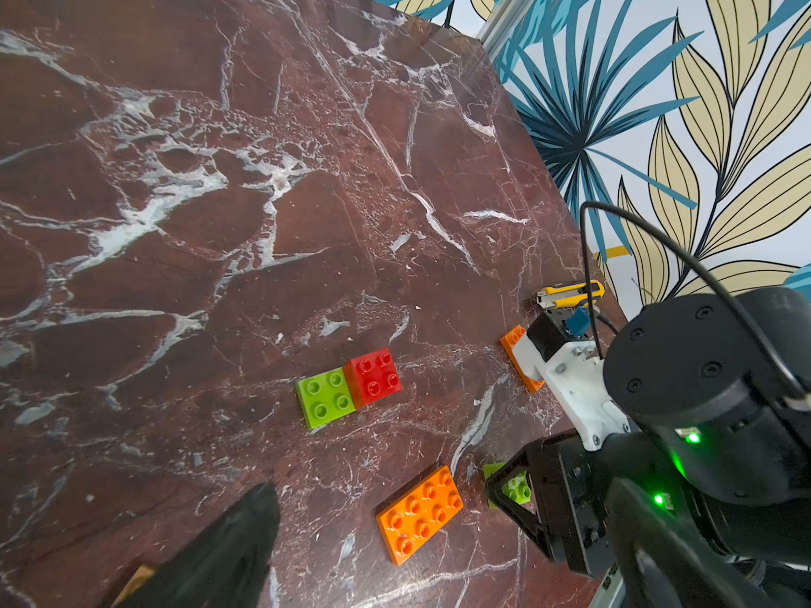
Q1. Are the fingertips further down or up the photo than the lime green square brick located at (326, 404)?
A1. down

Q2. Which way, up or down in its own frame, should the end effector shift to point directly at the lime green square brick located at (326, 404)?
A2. down

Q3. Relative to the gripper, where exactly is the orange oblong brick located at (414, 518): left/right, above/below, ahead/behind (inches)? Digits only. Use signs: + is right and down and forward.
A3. -0.8, 6.0, 3.6

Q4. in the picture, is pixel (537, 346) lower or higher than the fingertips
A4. higher

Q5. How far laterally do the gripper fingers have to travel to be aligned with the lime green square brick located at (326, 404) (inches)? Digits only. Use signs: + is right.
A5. -3.2

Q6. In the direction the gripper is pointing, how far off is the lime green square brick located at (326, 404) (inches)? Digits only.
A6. 4.8

